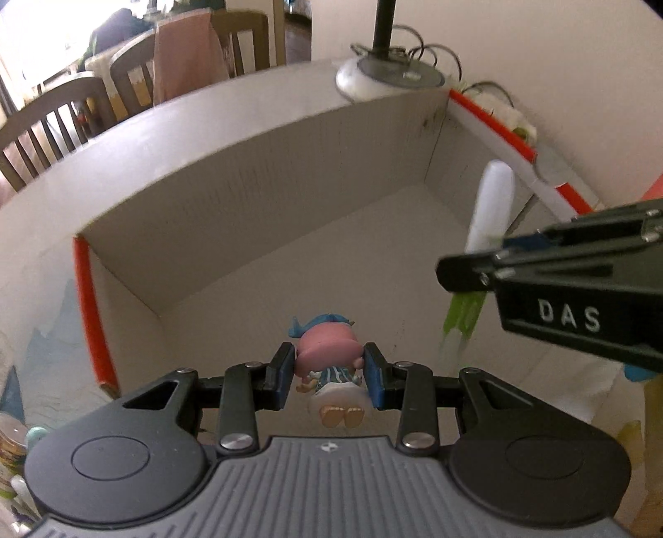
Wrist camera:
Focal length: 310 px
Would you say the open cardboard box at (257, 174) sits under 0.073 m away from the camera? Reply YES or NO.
NO

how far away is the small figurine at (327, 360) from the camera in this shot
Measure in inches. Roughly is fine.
Close to 5 in.

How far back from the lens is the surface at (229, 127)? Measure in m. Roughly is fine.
It's 0.32 m away.

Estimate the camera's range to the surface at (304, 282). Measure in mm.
It's about 228 mm away.

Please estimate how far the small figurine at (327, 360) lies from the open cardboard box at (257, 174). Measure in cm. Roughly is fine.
Somewhere around 11 cm.

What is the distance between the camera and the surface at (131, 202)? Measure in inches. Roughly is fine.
5 in or so.

